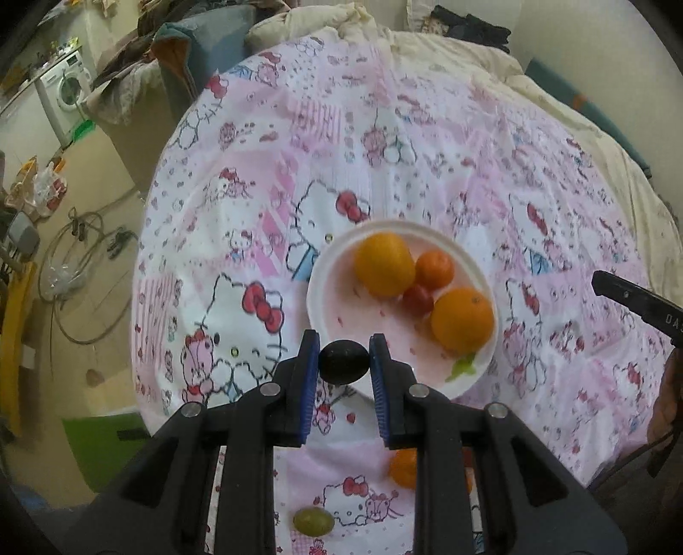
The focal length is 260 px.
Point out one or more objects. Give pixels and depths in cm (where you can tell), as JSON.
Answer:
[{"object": "small dark round fruit", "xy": [344, 362], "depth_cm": 11.3}, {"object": "white plate", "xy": [328, 299], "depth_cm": 24.4}, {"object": "pink-and-white cartoon-cat sheet", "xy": [383, 150], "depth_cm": 34.3}, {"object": "washing machine", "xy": [66, 92]}, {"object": "green grape", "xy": [312, 521]}, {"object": "smaller tangerine", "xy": [434, 269], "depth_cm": 25.4}]

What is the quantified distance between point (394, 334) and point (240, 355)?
0.476ft

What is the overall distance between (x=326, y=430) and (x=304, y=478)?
4.9cm

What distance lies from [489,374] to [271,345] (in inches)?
8.60

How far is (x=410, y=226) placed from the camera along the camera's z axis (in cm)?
28.8

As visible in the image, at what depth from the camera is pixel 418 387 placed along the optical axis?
7.9 centimetres

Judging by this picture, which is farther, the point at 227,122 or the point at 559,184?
the point at 559,184

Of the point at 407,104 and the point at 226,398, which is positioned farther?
the point at 407,104

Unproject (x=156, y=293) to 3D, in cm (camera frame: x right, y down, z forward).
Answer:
(-21.1, 2.2, 24.3)

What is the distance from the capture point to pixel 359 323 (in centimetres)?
24.9

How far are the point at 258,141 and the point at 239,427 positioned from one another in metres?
0.346

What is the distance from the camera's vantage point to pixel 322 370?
0.370 feet

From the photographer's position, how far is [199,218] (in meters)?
0.263

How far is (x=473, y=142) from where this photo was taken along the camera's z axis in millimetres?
397

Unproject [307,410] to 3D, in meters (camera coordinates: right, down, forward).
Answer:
(-0.011, 0.043, 0.076)

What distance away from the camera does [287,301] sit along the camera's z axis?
23.5cm

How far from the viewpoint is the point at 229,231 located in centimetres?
24.0
